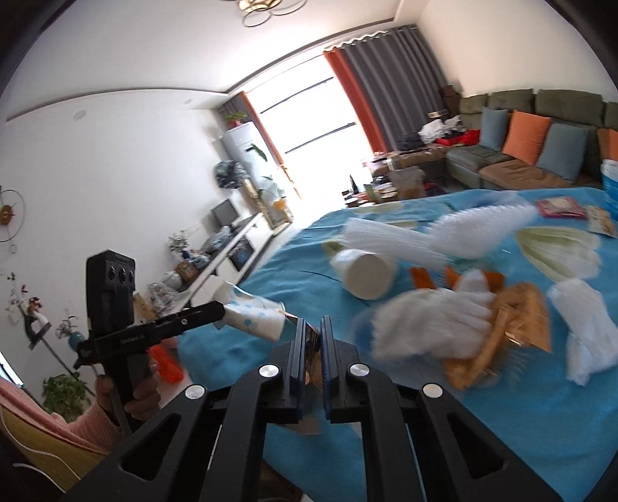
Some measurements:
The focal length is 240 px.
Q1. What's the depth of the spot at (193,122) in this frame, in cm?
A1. 250.5 cm

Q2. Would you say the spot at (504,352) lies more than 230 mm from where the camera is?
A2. No

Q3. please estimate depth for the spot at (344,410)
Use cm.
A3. 6.6 cm

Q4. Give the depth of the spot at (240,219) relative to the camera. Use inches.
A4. 117.4 in

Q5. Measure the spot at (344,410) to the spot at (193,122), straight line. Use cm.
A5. 357.6 cm

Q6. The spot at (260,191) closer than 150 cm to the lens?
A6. No

